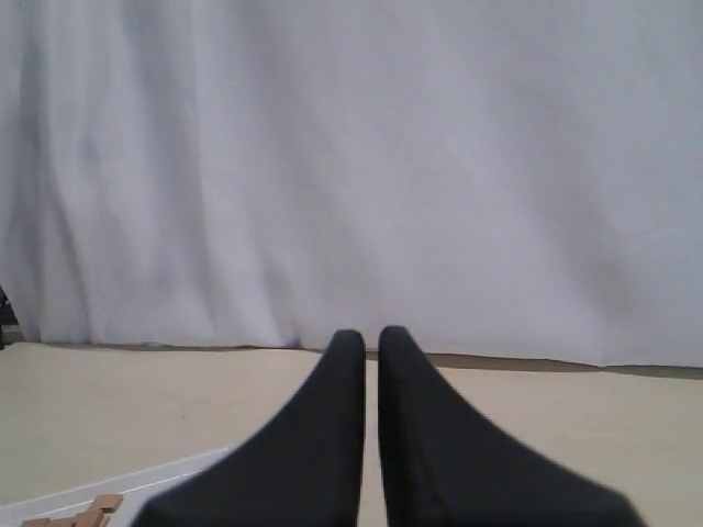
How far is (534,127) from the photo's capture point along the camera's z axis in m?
0.602

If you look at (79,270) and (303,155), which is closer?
(303,155)

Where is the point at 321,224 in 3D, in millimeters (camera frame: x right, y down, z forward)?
(-38, -22, 704)

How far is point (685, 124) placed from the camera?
0.563 meters

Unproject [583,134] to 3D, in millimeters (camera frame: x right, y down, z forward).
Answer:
(252, -116, 590)

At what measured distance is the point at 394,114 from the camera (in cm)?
63.9

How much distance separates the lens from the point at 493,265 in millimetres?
654

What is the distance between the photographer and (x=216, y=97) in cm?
70.0

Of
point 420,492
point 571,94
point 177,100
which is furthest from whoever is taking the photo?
point 177,100

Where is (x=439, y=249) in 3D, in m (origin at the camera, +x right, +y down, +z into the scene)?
(0.110, 0.010, 0.665)

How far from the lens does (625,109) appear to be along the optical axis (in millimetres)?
573

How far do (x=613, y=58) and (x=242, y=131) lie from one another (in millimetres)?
438

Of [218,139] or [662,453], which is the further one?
[218,139]

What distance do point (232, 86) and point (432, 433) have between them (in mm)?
677

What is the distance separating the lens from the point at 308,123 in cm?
67.2

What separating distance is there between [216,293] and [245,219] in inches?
4.83

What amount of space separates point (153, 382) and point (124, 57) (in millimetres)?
436

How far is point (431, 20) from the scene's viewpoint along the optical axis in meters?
0.603

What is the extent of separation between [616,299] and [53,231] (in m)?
0.771

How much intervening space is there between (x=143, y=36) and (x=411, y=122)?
365mm

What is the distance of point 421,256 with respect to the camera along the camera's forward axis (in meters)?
0.674

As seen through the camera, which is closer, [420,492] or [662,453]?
[420,492]

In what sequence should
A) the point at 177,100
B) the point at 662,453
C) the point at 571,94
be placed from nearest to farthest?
the point at 662,453, the point at 571,94, the point at 177,100
